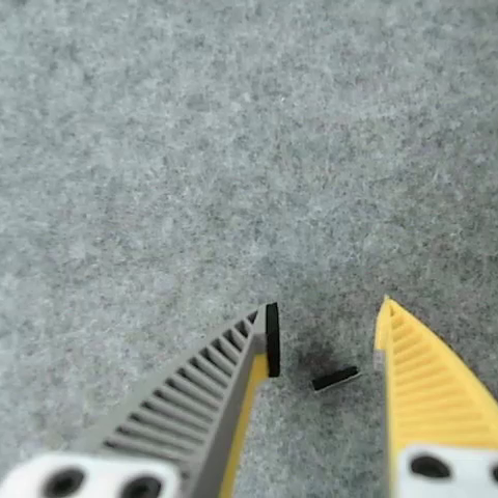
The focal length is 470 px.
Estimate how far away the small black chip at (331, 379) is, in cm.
12.7
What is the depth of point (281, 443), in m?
0.13
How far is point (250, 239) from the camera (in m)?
0.14
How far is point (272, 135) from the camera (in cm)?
14.0
